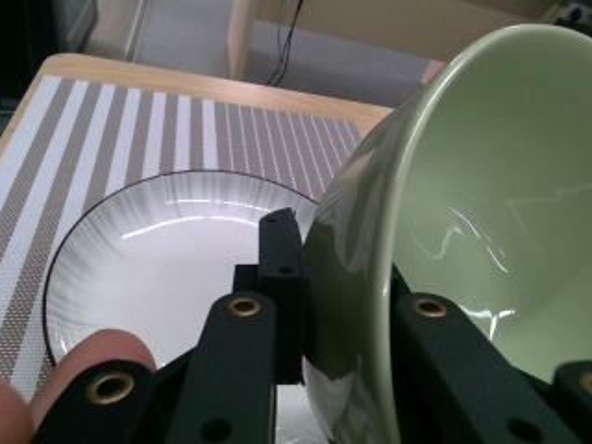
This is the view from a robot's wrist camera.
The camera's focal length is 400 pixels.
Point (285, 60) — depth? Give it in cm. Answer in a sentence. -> The z-distance from the camera to point (285, 60) is 151.9 cm.
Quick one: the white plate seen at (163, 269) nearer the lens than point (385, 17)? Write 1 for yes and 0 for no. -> 1
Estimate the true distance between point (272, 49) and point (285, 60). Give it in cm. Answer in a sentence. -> The real-world distance between point (272, 49) and point (285, 60) is approximately 15.7 cm.
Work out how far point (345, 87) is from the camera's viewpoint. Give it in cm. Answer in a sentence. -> In this image, the depth of point (345, 87) is roughly 195.4 cm.
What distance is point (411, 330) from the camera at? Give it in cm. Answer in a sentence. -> The camera is separated from point (411, 330) by 6.7 cm.
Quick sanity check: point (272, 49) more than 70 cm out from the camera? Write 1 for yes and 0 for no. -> 1
